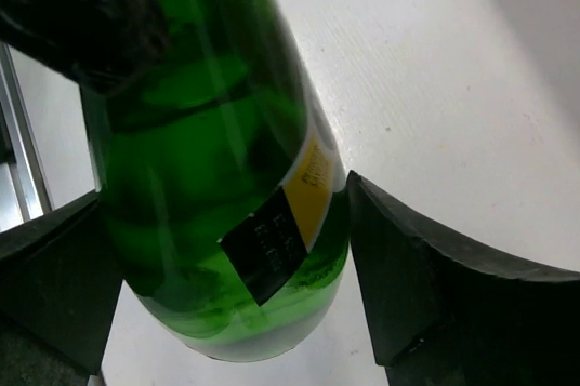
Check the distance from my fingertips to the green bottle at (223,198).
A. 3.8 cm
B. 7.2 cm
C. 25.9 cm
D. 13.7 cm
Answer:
B
